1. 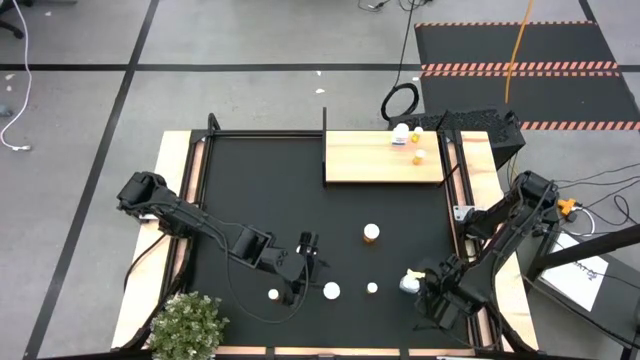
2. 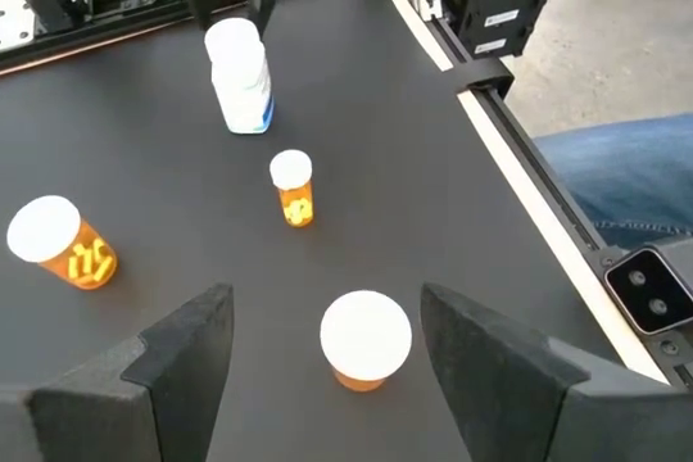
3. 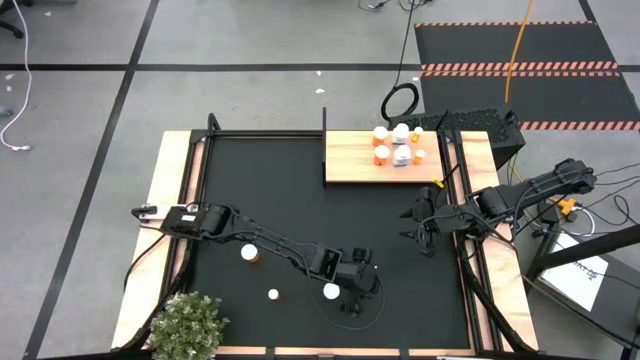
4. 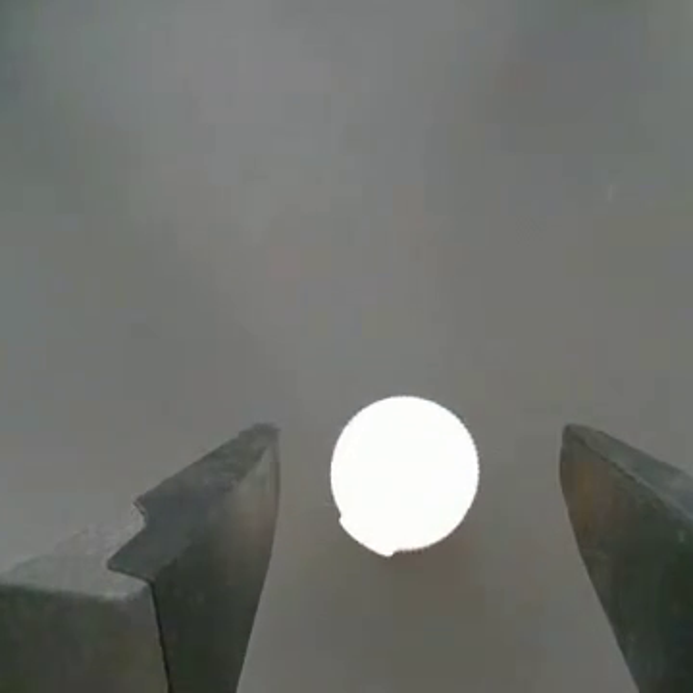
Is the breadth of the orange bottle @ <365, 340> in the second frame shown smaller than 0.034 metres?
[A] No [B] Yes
[A]
